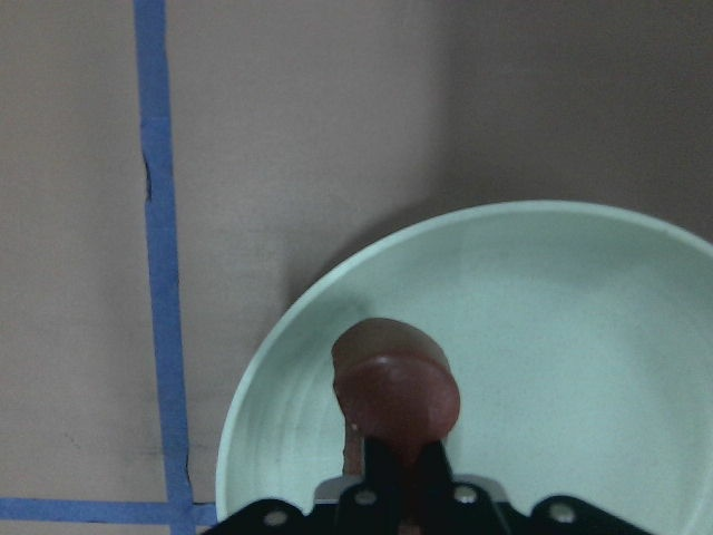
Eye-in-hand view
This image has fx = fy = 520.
From the viewpoint of this photo, pixel (x=273, y=235) is 176 mm away.
The camera is separated from pixel (x=381, y=212) by 173 mm.
Between the dark reddish-brown bun at (x=396, y=390) and pixel (x=208, y=376), the one that lies farther from the camera is pixel (x=208, y=376).
In this photo, of pixel (x=361, y=459) and pixel (x=470, y=124), the more distant one is pixel (x=470, y=124).
